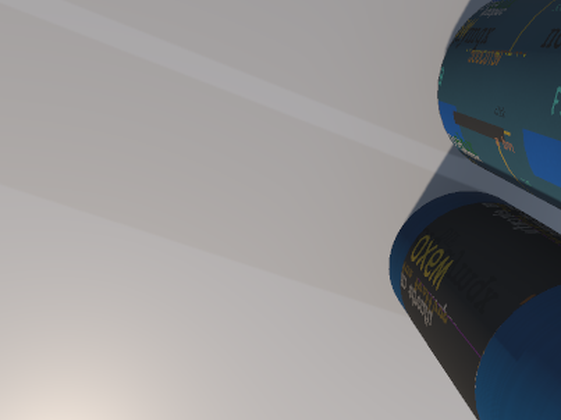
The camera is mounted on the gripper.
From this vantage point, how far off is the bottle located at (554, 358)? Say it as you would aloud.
Thirteen centimetres.
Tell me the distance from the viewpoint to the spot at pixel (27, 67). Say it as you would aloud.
Twenty centimetres.
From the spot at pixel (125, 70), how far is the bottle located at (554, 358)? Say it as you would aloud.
Fourteen centimetres.
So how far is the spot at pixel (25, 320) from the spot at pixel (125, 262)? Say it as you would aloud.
Four centimetres.
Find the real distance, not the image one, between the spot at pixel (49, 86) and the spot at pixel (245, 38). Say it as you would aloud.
Six centimetres.
